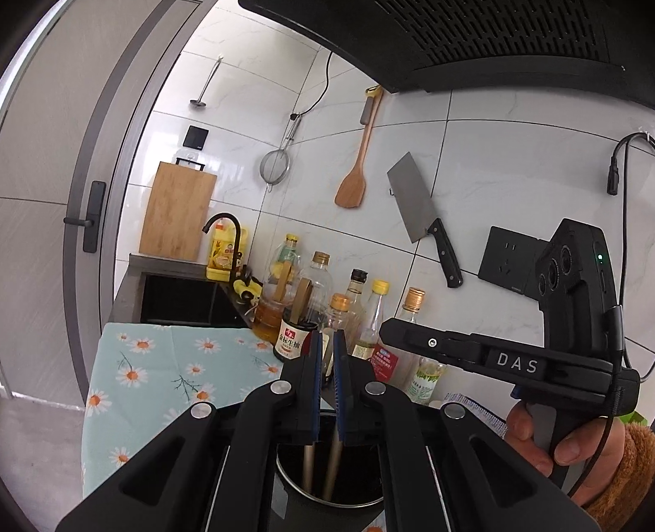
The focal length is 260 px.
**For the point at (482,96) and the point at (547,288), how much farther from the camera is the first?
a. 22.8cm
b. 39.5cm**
a.

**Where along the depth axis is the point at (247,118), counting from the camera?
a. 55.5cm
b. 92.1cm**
b.

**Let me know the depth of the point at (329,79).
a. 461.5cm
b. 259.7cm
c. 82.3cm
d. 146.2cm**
c.

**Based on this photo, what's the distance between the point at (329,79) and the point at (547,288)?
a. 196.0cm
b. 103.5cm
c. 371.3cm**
b.

